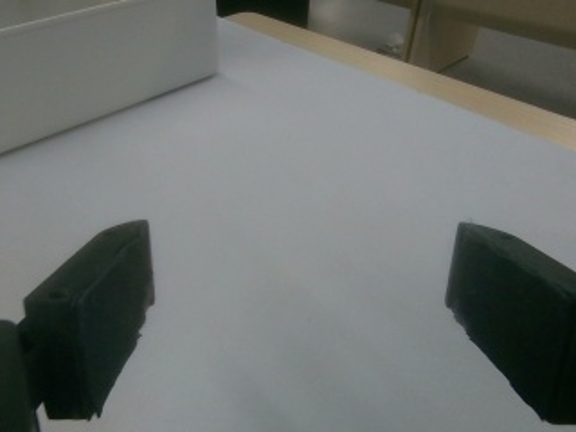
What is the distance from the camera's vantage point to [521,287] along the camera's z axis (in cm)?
7.8

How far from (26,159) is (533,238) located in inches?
15.08

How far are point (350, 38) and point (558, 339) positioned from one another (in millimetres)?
2549

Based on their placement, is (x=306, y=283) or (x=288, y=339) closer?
(x=288, y=339)

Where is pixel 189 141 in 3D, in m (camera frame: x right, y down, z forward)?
(-0.085, -0.065, 0.334)

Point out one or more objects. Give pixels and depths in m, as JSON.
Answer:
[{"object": "bin", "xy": [63, 62], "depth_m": 0.308}]

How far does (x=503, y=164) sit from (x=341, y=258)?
16.6 cm

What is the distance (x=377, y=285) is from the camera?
22.8 cm

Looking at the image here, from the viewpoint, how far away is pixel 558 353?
0.07m

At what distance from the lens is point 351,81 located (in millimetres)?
417

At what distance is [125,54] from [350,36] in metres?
2.31

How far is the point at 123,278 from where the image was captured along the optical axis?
77 millimetres

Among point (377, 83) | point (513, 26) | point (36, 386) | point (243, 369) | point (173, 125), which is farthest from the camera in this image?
point (513, 26)

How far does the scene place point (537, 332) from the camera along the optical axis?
0.07 metres

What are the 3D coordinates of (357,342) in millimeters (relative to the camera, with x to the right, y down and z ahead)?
(35, 64, 201)

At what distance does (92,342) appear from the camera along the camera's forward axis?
0.213 feet

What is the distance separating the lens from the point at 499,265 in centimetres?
8.4

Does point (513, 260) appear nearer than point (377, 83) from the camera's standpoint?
Yes
